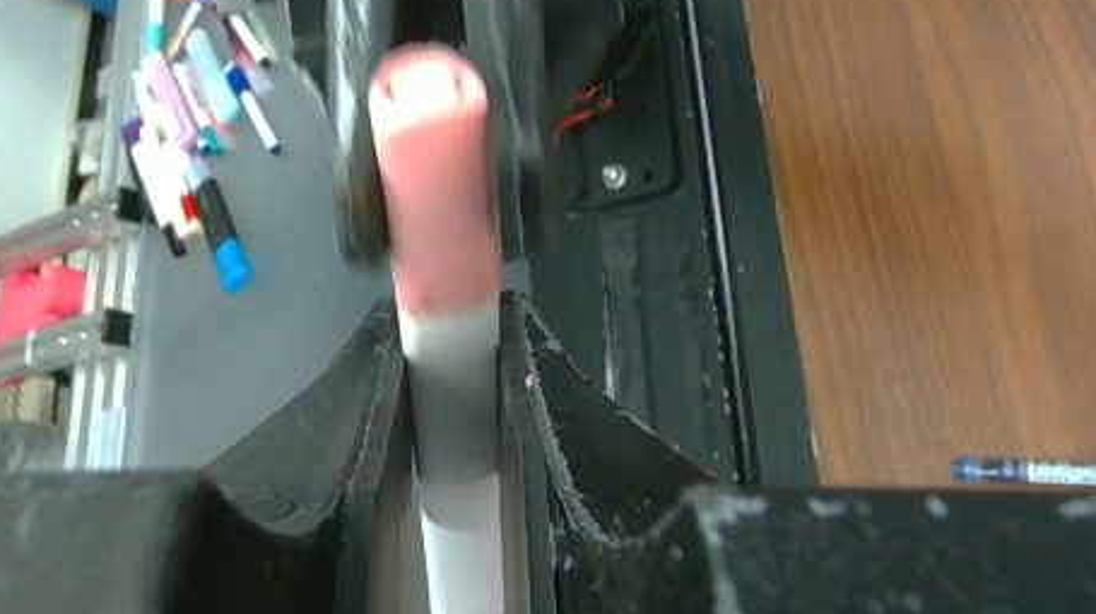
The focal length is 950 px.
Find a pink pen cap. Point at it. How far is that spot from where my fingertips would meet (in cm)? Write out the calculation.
Where the fingertips would meet: pixel (458, 304), depth: about 14.9 cm
Pink pen cap: pixel (429, 189), depth: about 10.2 cm
Forward = object depth - fingertip depth = 10.2 - 14.9 = -4.7 cm
Right of the fingertips: about -0.3 cm
Down from the fingertips: about -1.8 cm
Distance = sqrt(forward^2 + right^2 + down^2) = sqrt((-4.7)^2 + (-0.3)^2 + (-1.8)^2) = 5.0 cm
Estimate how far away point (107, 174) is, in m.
0.85
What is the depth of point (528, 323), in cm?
12.6
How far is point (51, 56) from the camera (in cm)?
249.4
